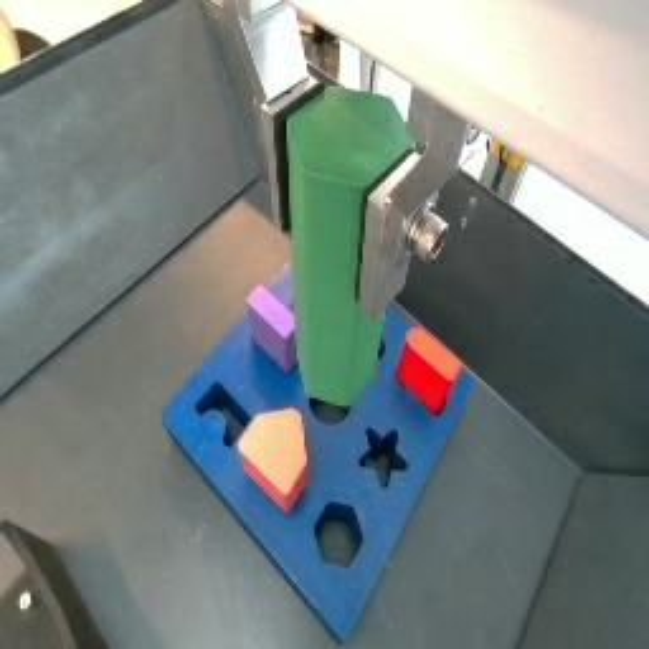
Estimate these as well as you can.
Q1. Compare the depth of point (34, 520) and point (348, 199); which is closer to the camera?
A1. Point (348, 199).

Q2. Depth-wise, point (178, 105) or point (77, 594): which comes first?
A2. Point (77, 594).

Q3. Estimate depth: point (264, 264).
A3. 21.1 inches.

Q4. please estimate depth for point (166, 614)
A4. 14.1 inches.

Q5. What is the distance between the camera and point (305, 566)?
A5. 13.1 inches.

